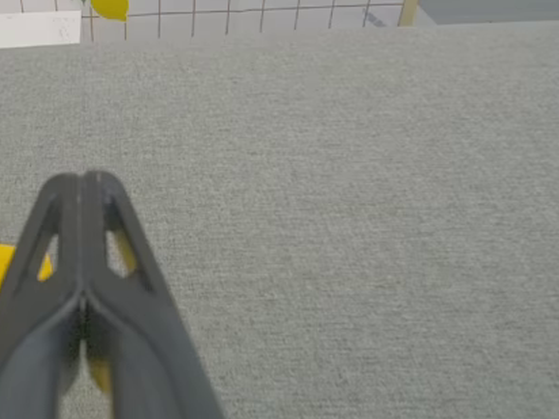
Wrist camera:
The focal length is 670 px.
**Question:** Could you work out the distance between the spot at pixel (327,57) and the spot at pixel (558,243)? Give it in cm. Digits only.
**Answer:** 17.5

**Question:** Could you work out the distance between the spot at pixel (179,91) and the spot at pixel (324,326)? Give it in cm. Digits only.
**Answer:** 17.0

**Question:** Could you work out the distance between the spot at pixel (400,33) and the spot at pixel (255,92)? Give it in cm. Digits only.
**Answer:** 13.8

**Question:** Which is farther away in this picture, the spot at pixel (255,92) or the spot at pixel (400,33)?
**Answer:** spot at pixel (400,33)

**Question:** hey which is further back, the spot at pixel (212,335) or the spot at pixel (179,91)
**Answer:** spot at pixel (179,91)

**Question:** In this picture, how far from the camera is the spot at pixel (558,243)? Give it in cm. Digits only.
**Answer:** 31.4

**Question:** Give the depth of the spot at pixel (324,326) relative to the camera. Give it in cm. Digits only.
**Answer:** 26.3

